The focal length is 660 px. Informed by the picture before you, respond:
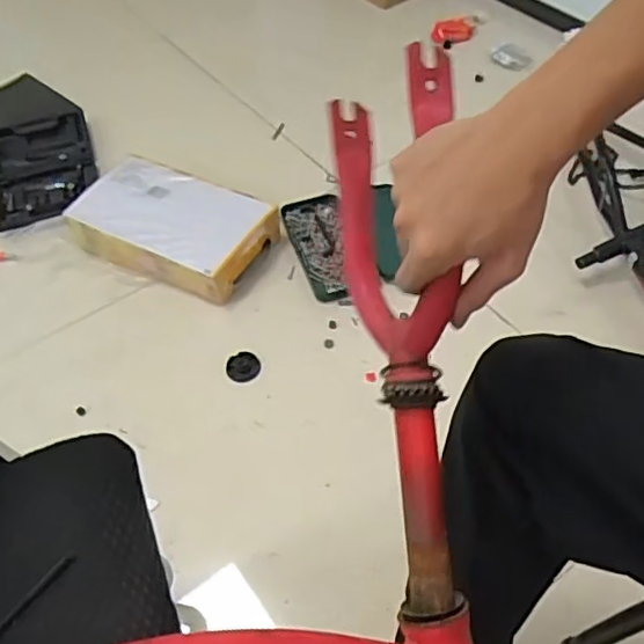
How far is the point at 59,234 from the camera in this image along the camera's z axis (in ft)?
4.03

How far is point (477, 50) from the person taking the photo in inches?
63.47

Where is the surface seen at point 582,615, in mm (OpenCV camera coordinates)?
(315, 356, 803)

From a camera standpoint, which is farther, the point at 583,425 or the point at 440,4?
the point at 440,4

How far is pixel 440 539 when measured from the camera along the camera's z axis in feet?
1.45

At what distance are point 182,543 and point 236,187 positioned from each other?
810mm

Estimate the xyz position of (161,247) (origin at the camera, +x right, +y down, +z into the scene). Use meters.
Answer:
(-0.277, -0.129, 1.143)

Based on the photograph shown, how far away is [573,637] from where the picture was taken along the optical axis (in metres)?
0.80

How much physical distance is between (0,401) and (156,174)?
19.27 inches

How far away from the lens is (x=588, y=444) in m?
0.45

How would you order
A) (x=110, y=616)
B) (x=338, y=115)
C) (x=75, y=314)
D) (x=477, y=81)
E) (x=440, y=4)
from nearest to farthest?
(x=110, y=616) < (x=338, y=115) < (x=75, y=314) < (x=477, y=81) < (x=440, y=4)

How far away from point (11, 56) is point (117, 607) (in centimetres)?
206.6

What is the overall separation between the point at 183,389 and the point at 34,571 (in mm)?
616

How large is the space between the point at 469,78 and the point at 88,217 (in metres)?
0.94

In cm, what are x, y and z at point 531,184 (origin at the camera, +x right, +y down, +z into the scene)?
(11.6, -7.6, 36.8)

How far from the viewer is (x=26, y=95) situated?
149.5 cm

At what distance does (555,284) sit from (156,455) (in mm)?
723

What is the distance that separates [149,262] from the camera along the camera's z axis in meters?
1.17

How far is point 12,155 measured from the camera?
4.760 ft

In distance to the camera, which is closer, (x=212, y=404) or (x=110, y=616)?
(x=110, y=616)

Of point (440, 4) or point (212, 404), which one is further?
point (440, 4)

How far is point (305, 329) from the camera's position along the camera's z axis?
3.679 feet

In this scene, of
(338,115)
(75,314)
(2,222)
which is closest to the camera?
(338,115)
